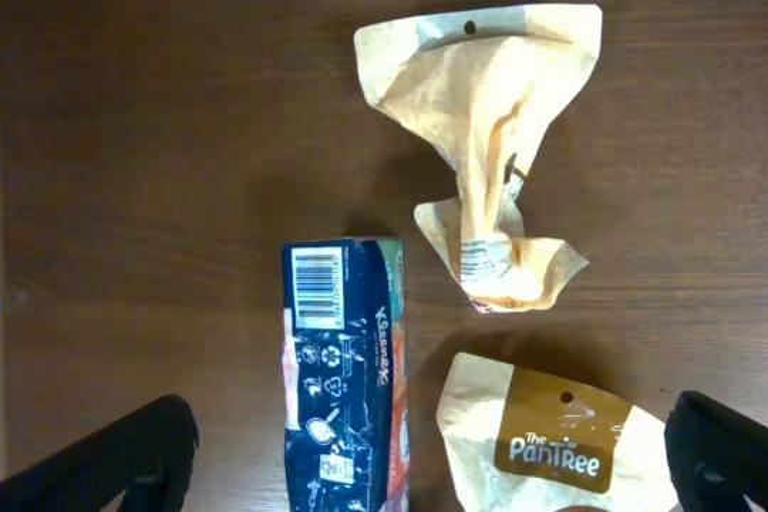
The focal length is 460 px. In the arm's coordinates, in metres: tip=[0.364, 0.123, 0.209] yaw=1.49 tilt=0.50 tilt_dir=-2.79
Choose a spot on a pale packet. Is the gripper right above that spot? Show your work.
Pale packet: at (474, 73)
Spot straight below the gripper: (508, 318)
Gap right in the image ≈ -0.021 m
Gap up in the image ≈ 0.137 m
Image right, in the arm's axes = (cos(yaw), sin(yaw)) = (cos(1.49), sin(1.49)) = (0.081, 0.997)
Image up, in the arm's axes = (-sin(yaw), cos(yaw)) = (-0.997, 0.081)
Move = gap right × image right + gap up × image up = -0.021 × (0.081, 0.997) + 0.137 × (-0.997, 0.081) = (-0.138, -0.010) m
Goal = tip + move = (0.364, 0.123) + (-0.138, -0.010) = (0.226, 0.113) m
Length of the move = √((-0.138)² + (-0.010)²) = 0.138 m
Lined up (within 0.02 m)? 0.138 ≥ 0.02, so no
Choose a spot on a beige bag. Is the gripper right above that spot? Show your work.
Beige bag: at (555, 447)
Spot straight below the gripper: (508, 318)
Gap right in the image ≈ 0.027 m
Gap up in the image ≈ -0.080 m
Image right, in the arm's axes = (cos(yaw), sin(yaw)) = (cos(1.49), sin(1.49)) = (0.081, 0.997)
Image up, in the arm's axes = (-sin(yaw), cos(yaw)) = (-0.997, 0.081)
Move = gap right × image right + gap up × image up = 0.027 × (0.081, 0.997) + (-0.080) × (-0.997, 0.081) = (0.082, 0.020) m
Goal = tip + move = (0.364, 0.123) + (0.082, 0.020) = (0.446, 0.143) m
Length of the move = √(0.082² + 0.020²) = 0.084 m
Lined up (within 0.02 m)? 0.084 ≥ 0.02, so no
